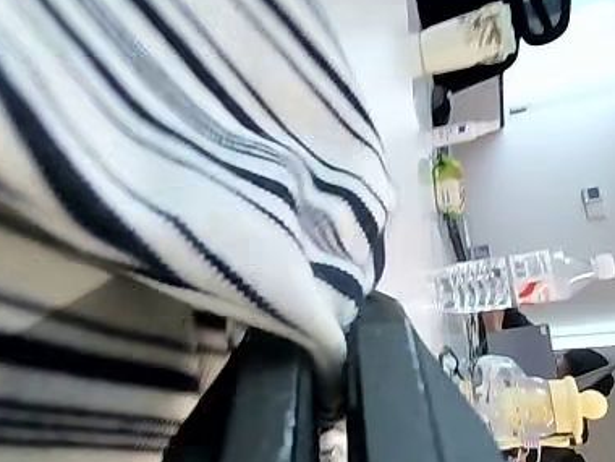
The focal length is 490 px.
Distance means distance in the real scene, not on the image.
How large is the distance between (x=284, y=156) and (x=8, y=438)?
75mm

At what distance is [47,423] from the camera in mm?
81

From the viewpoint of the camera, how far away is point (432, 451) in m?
0.06

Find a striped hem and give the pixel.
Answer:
(65, 172)

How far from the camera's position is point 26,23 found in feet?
0.31

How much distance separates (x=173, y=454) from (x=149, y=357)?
0.093 feet

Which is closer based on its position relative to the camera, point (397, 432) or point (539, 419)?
point (397, 432)

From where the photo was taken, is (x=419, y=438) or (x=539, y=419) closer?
(x=419, y=438)

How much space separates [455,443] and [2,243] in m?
0.07

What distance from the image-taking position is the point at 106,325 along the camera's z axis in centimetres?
8.2

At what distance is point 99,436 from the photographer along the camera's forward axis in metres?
0.08

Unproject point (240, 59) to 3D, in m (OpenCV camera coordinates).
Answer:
(-0.016, -0.041, 0.124)

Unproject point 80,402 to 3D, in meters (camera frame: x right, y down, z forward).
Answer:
(-0.038, 0.029, 0.082)

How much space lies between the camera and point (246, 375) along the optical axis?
66mm

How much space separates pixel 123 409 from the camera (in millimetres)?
85

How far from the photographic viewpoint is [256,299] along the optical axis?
0.232 feet

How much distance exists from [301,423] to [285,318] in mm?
15

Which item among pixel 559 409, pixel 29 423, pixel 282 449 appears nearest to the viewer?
pixel 282 449
